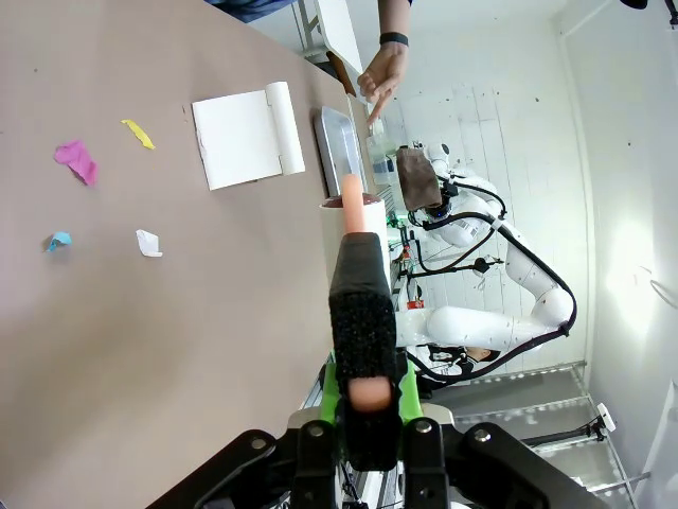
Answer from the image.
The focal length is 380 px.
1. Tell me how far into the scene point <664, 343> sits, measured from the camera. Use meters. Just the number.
2.042
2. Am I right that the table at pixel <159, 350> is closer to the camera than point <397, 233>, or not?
yep
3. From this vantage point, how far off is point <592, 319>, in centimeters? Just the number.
359.0
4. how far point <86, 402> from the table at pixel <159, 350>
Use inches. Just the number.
3.5
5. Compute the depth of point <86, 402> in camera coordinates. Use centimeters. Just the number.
21.5
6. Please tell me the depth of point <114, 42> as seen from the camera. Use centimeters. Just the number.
25.7
